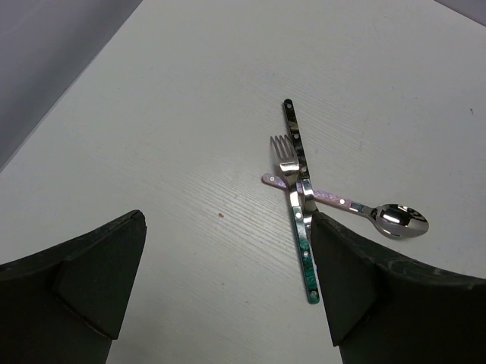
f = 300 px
How far does the teal-handled fork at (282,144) sit from the gripper fingertips?
About 25.9 centimetres.
Camera view: the spoon left or right of the gripper?
Right.
Would a 8 centimetres advance of the TCP along its approach vector fall short of the spoon? (Y/N)
Y.
